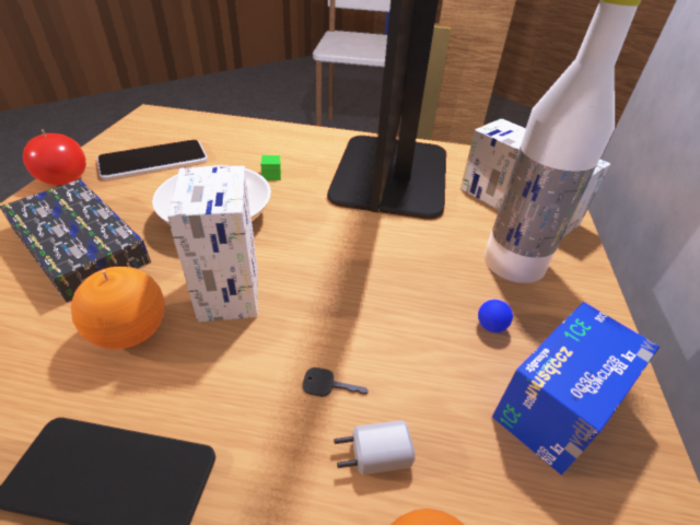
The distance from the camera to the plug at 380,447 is 33.1 centimeters.
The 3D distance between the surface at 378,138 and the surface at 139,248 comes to 29.9 centimeters.
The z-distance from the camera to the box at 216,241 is 37.9 centimeters.
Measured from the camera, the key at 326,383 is 39.3 centimeters away.
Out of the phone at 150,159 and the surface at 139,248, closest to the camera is the surface at 139,248.
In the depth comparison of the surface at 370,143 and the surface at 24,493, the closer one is the surface at 24,493.
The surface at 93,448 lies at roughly 33.5 centimeters from the camera.
